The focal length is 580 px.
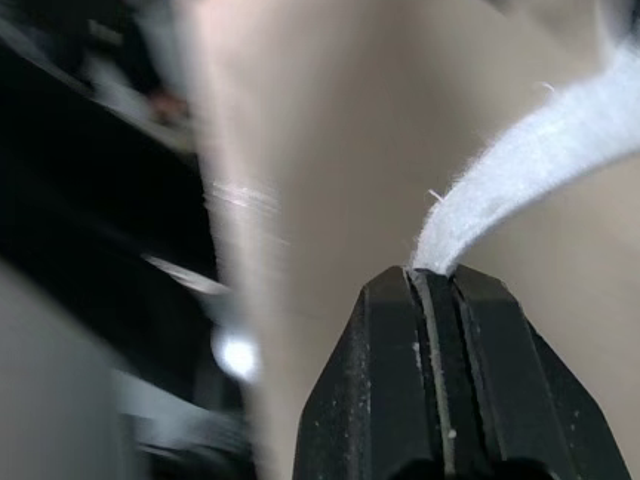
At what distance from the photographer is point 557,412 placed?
2.36 inches

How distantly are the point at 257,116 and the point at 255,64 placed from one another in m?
0.035

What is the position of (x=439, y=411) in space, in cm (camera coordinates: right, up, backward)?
(1.3, -1.8, -6.0)

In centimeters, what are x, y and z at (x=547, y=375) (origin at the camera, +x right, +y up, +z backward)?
(2.6, -1.6, -6.4)

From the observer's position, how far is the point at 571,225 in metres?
0.126

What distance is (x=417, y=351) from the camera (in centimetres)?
6.6

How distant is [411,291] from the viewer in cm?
7.8

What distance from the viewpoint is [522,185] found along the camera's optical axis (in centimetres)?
8.1

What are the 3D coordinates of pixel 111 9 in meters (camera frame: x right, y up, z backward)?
(-0.088, 0.098, -0.248)

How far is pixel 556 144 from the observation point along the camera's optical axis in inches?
3.19

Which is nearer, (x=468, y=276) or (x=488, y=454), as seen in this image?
(x=488, y=454)

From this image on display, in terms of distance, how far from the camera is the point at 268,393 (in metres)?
0.187

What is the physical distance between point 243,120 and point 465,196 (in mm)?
193

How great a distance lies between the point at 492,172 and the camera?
82mm

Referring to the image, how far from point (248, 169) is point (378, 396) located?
7.57 inches

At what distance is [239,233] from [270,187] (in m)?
0.022

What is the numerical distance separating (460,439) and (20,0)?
0.792 feet

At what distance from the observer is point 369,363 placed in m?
0.065
